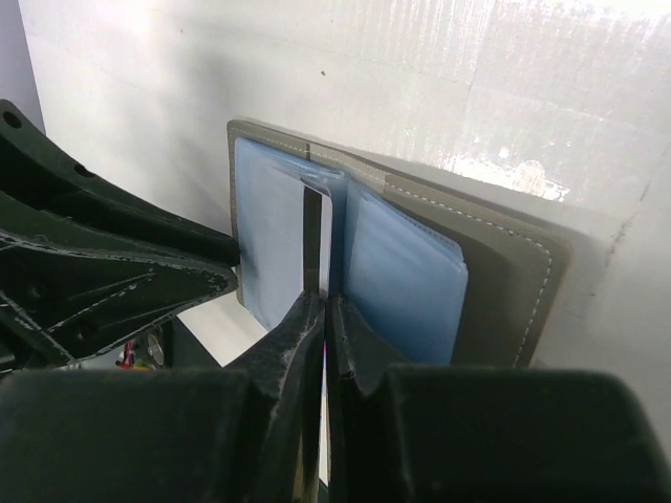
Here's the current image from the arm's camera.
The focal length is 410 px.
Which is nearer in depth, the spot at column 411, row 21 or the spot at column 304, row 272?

Should be the spot at column 411, row 21.

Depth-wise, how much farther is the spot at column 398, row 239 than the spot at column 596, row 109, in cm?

Approximately 2.6 cm.

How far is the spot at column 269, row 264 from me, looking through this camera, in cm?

Around 18.1 cm.

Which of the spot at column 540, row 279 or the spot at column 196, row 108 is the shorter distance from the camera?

The spot at column 540, row 279 is in front.

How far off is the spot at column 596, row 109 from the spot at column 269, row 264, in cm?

13.0 cm or so.

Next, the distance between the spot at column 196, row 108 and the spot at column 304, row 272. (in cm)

Close to 12.4 cm.

